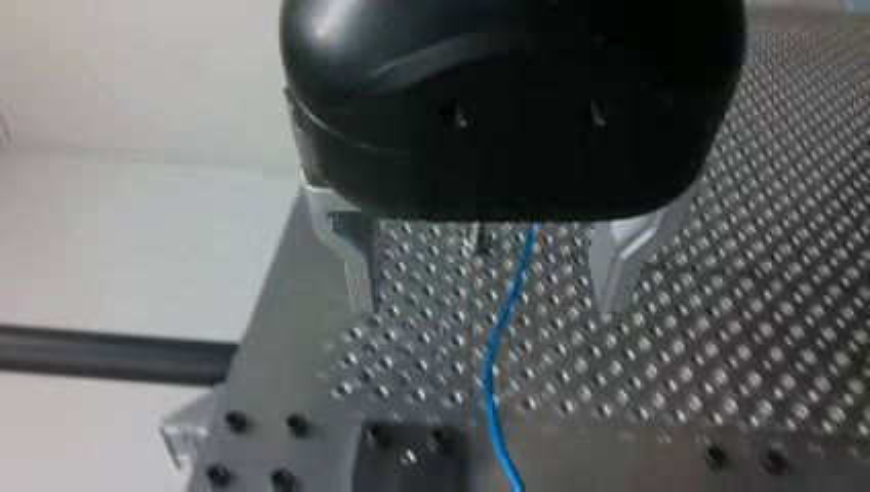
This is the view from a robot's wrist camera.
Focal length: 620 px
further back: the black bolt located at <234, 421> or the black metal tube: black metal tube
